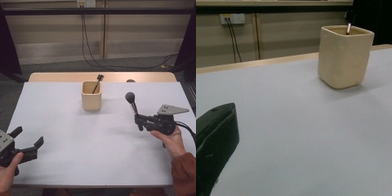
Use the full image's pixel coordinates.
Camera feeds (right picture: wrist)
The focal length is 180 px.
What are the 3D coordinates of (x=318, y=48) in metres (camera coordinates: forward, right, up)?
(1.809, 0.249, 0.506)

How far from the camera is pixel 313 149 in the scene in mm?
225

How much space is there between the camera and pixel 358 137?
0.799ft

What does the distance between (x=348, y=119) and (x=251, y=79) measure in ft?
0.73

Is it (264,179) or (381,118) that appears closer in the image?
(264,179)

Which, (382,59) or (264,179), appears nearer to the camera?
(264,179)

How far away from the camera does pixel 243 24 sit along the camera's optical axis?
1386 mm

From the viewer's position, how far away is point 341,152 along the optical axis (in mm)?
222

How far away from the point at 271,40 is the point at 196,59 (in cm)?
61.2

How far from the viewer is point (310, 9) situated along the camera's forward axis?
115.6 centimetres

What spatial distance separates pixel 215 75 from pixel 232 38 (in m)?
1.11

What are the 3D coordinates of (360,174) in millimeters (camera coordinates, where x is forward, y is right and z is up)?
(195, 75, -86)

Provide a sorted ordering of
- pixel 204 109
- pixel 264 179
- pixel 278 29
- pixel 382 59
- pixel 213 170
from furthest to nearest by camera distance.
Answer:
pixel 278 29
pixel 382 59
pixel 204 109
pixel 264 179
pixel 213 170

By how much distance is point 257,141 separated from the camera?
237mm

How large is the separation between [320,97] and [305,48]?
1502mm

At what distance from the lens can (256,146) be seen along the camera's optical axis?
0.754 feet

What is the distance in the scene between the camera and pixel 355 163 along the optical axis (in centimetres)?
20.7
